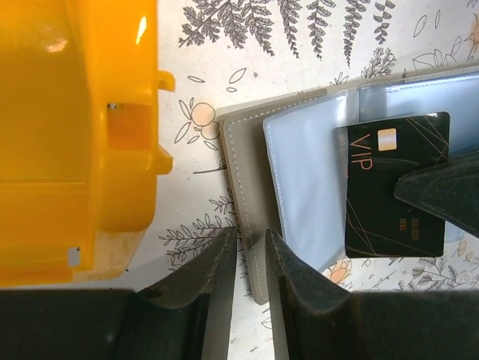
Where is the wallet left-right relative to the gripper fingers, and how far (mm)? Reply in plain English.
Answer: 18 mm right, more or less.
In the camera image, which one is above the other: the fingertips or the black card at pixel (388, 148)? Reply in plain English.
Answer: In the camera image, the black card at pixel (388, 148) is above the fingertips.
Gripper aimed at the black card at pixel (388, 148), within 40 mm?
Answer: No
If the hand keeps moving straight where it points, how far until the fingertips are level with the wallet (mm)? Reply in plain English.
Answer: That'd be 19 mm.
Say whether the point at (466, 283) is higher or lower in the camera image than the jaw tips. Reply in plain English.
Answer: The point at (466, 283) is lower in the camera image.
